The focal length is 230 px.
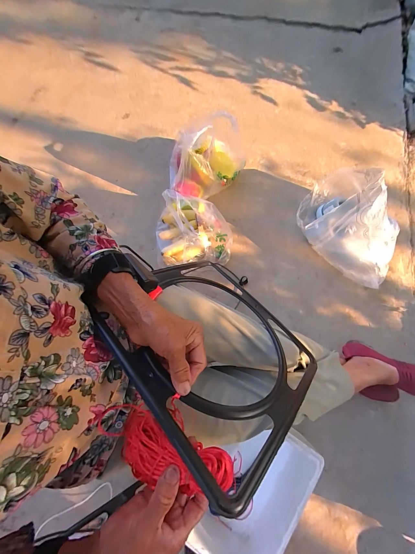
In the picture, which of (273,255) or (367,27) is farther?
(367,27)

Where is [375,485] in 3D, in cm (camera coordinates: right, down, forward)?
(50.2, 62.3, 68.6)

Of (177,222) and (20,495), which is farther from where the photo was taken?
(177,222)

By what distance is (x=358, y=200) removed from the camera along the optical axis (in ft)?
2.19

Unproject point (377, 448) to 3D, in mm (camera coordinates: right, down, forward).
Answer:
(524, 528, 708)

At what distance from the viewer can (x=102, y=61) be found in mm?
1226

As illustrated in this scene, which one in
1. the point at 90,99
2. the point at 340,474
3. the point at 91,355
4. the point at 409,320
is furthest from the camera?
the point at 90,99

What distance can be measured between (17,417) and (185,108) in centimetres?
134.5

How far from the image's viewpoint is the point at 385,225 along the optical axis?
0.74 metres

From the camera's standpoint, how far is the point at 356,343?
2.249ft

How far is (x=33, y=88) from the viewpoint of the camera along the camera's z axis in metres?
1.06

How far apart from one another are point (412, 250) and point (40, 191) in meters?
1.17

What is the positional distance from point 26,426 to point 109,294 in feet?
0.48

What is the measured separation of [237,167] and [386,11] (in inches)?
50.64

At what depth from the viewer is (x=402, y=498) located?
681 mm

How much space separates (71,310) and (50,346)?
0.04m

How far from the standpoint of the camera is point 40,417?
208mm

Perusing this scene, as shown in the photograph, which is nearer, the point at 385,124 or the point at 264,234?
the point at 264,234

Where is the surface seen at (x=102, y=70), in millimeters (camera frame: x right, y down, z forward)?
(-554, -1089, 1209)

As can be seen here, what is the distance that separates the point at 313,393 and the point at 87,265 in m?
0.46

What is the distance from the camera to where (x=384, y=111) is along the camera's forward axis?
3.509 ft

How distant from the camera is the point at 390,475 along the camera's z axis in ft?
2.28

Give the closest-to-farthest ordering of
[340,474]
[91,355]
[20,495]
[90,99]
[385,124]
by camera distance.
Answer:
1. [20,495]
2. [91,355]
3. [340,474]
4. [385,124]
5. [90,99]
